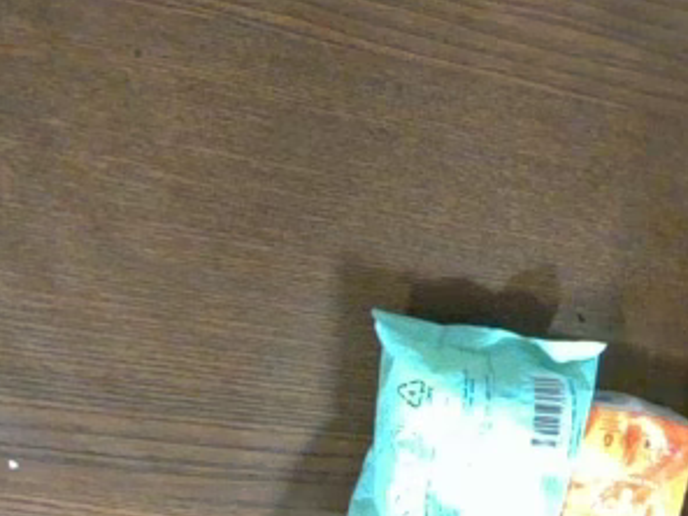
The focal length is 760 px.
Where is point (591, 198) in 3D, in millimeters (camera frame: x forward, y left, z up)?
(279, -92, 22)

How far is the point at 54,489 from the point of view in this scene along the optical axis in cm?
27.6

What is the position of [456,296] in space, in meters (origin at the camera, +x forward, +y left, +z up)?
(0.280, -0.041, -0.014)

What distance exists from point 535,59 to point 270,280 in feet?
0.408

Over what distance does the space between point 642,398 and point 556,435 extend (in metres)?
0.060

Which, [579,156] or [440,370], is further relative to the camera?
[579,156]

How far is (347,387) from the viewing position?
0.922ft

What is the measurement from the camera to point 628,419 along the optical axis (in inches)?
10.59

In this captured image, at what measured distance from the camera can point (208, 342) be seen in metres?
0.273

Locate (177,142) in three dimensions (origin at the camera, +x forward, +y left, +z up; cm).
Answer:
(26.0, 5.7, 4.0)

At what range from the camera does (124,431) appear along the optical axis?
0.275 metres

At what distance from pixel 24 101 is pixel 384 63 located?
12.4 cm

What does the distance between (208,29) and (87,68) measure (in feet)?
0.141

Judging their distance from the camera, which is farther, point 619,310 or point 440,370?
point 619,310

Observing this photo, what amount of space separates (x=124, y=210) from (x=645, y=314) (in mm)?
197

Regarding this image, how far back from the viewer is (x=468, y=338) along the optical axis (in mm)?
263

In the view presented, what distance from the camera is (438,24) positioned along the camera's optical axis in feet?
0.860

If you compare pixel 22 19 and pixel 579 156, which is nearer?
pixel 22 19

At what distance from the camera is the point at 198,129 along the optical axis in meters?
0.260

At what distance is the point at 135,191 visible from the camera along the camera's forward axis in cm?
26.1

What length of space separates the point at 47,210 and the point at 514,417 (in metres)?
0.172
